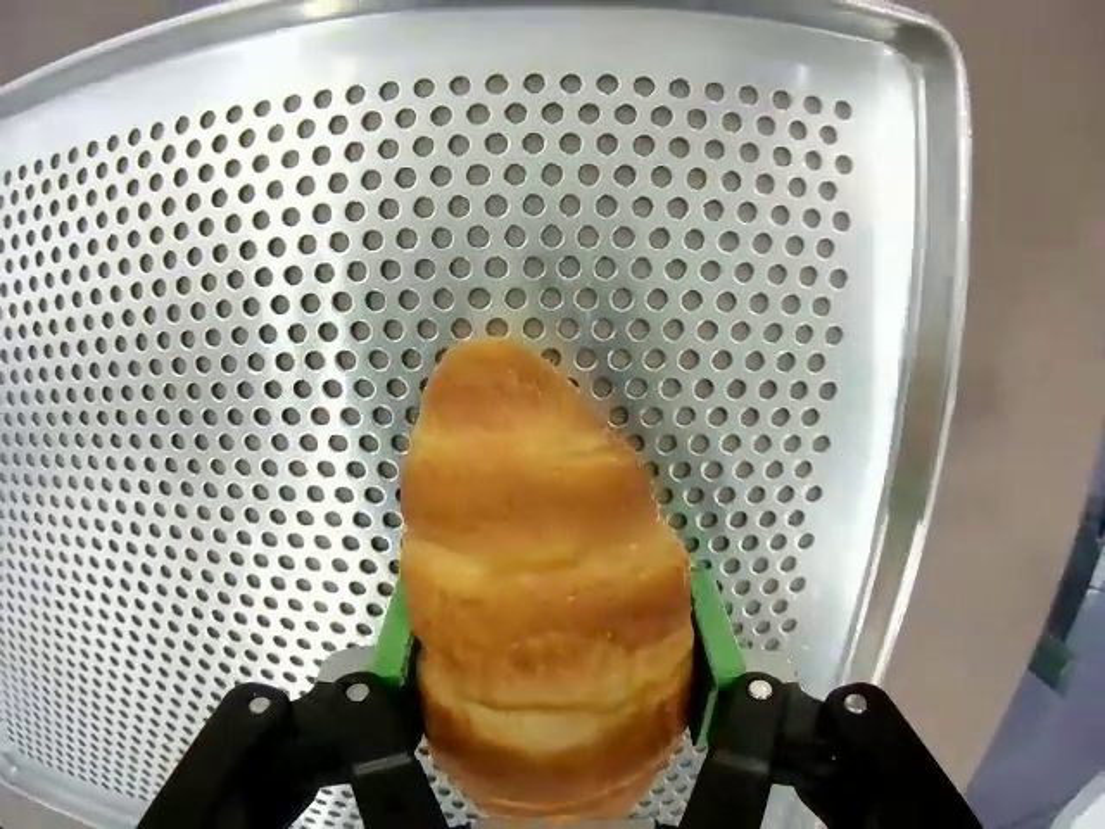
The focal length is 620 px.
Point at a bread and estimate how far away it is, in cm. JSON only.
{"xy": [546, 577], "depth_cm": 10.1}
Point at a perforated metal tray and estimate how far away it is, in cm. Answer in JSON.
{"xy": [266, 202], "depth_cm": 13.1}
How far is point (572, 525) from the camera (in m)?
0.10
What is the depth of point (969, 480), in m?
0.15
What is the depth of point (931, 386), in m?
0.14
